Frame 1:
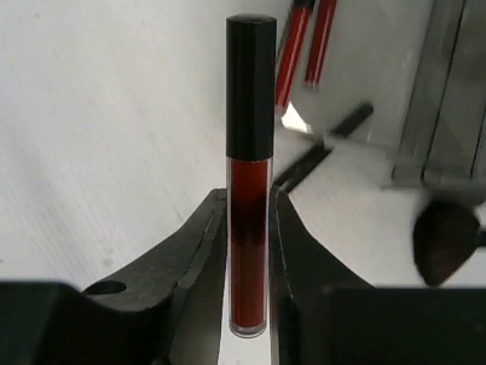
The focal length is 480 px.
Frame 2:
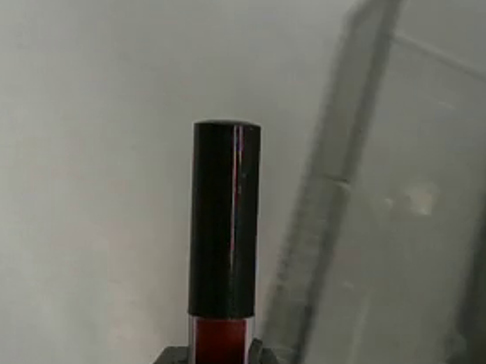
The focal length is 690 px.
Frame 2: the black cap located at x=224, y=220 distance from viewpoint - 0.133 m.
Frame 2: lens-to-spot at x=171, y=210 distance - 0.312 m.
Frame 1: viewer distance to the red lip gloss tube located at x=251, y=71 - 0.121 m.
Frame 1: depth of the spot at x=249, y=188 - 0.137 m.
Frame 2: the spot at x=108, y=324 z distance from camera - 0.295 m.
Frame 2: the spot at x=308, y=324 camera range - 0.318 m.
